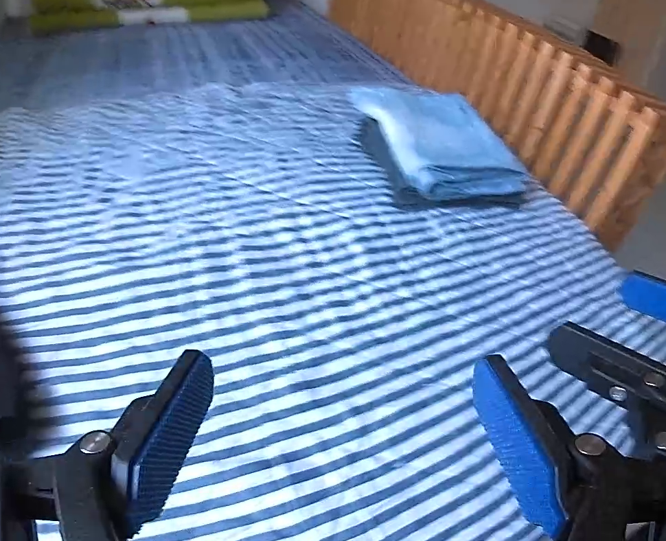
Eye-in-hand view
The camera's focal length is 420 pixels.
Input: Which sits closer to the camera, the spot at pixel (282, 481) or the spot at pixel (157, 148), in this frame?
Output: the spot at pixel (282, 481)
Input: Is the separation between the spot at pixel (616, 141) and the camera under 39 inches?
Output: yes
Input: Would you say the spot at pixel (95, 303) sits under 9 inches away from the camera?
Output: no
Input: Is the spot at pixel (231, 196) at a shallower depth than the spot at pixel (642, 430)?
Output: no
Input: Guess how far the spot at pixel (447, 406) is from the lens.
Output: 16.2 inches
Input: What's the 3D distance the spot at pixel (95, 303) to the spot at pixel (616, 141)?
Output: 33.4 inches
